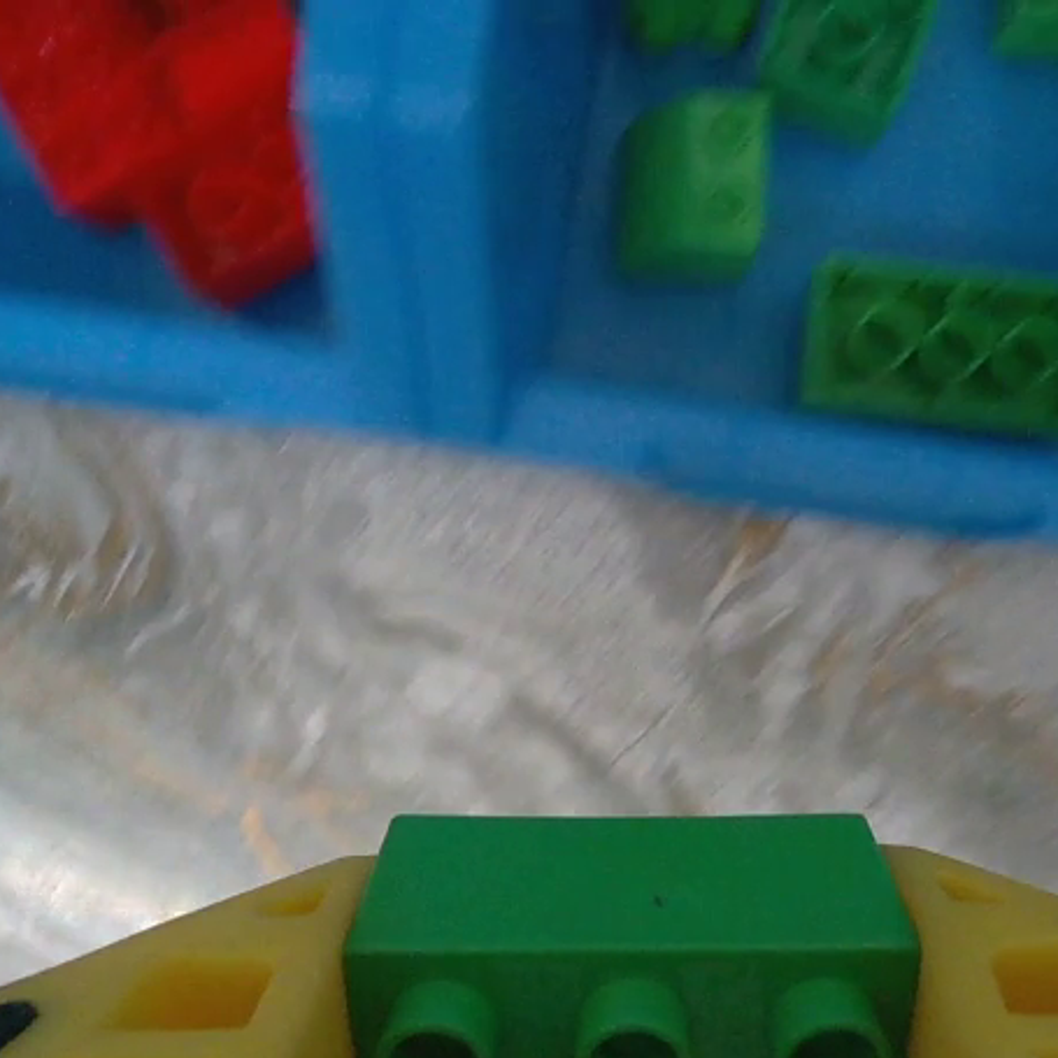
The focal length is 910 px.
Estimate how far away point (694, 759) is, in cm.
22.3
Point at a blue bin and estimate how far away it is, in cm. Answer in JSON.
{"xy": [463, 315], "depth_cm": 13.9}
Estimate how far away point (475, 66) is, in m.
0.110
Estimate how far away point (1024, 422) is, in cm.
19.8
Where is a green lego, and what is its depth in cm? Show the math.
Position in the image: (547, 966)
Edges: (345, 966), (917, 966)
Span in pixels = 917 - 345 = 572 px
Real span ≈ 4.5 cm
Depth = focal length · real span / span in pixels = 910 · 4.5 / 572 = 7.2 cm
